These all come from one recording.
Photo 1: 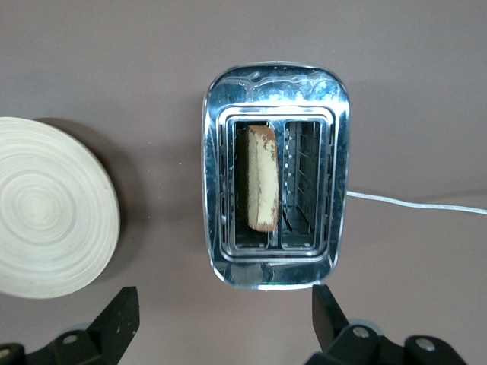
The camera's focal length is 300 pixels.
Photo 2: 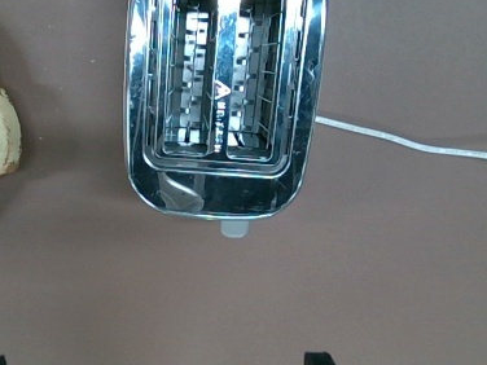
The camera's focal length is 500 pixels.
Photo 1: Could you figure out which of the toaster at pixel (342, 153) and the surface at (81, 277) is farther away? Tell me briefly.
That would be the surface at (81, 277).

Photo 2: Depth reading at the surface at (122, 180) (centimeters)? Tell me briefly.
Maybe 58.9 cm.

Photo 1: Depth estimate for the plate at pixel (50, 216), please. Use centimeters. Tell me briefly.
It's about 49.4 cm away.

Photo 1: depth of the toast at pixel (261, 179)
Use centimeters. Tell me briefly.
The camera is 26.3 cm from the toast at pixel (261, 179).

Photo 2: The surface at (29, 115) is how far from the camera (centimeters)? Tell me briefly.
Around 56.3 cm.

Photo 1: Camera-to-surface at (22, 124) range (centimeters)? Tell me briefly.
Estimated at 43.1 cm.

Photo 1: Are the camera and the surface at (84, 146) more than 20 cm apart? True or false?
true

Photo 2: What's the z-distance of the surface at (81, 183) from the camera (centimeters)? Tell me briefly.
Maybe 58.6 cm.

